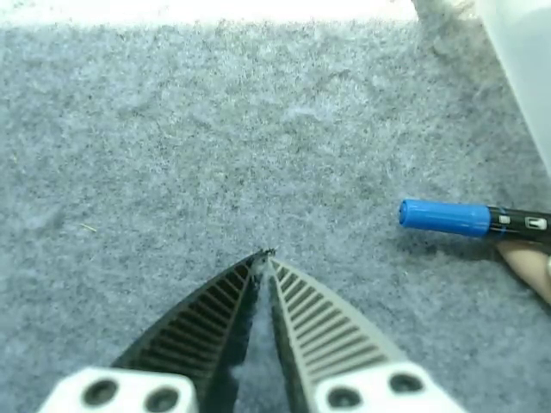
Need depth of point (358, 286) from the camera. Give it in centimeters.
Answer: Estimated at 13.5 centimeters.
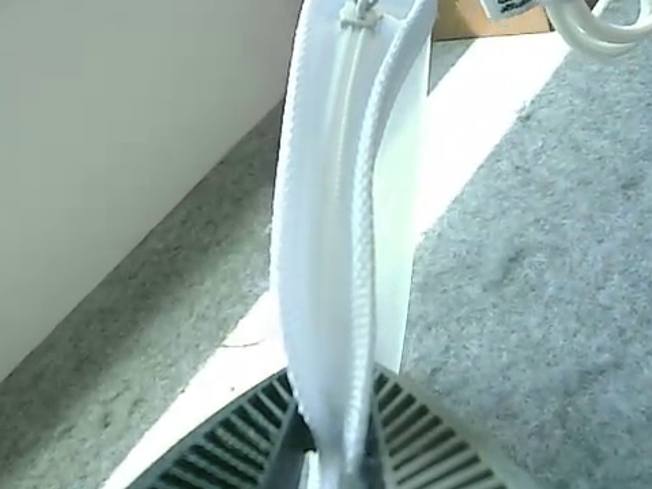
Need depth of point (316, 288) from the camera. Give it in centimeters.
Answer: Estimated at 11.6 centimeters.
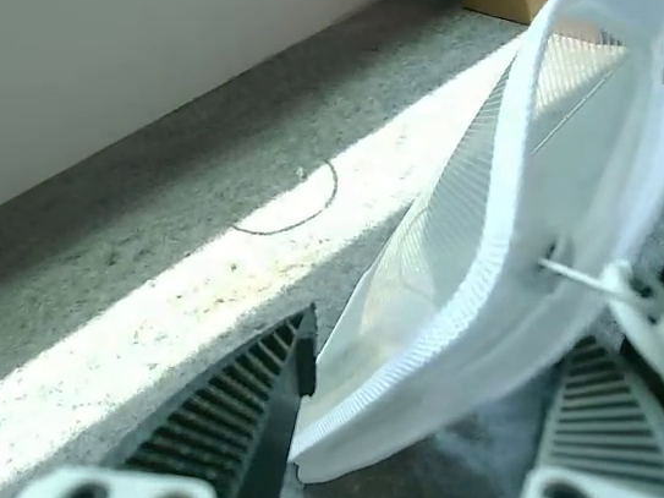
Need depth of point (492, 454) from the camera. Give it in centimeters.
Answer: Estimated at 25.4 centimeters.
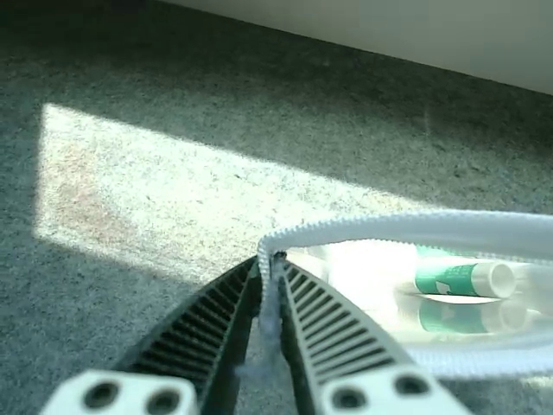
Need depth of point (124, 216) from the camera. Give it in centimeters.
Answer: Estimated at 30.4 centimeters.
